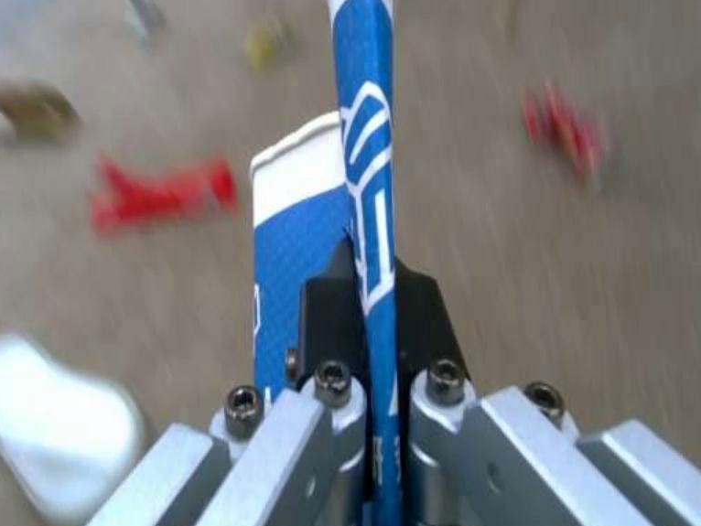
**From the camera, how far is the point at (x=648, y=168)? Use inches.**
approximately 23 inches

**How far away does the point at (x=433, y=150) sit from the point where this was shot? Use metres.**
approximately 0.69 metres

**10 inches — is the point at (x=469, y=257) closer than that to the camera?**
no

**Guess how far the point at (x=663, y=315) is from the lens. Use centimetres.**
approximately 47 centimetres

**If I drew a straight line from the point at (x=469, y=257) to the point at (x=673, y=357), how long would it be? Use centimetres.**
approximately 22 centimetres

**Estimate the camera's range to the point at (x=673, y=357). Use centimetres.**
approximately 45 centimetres

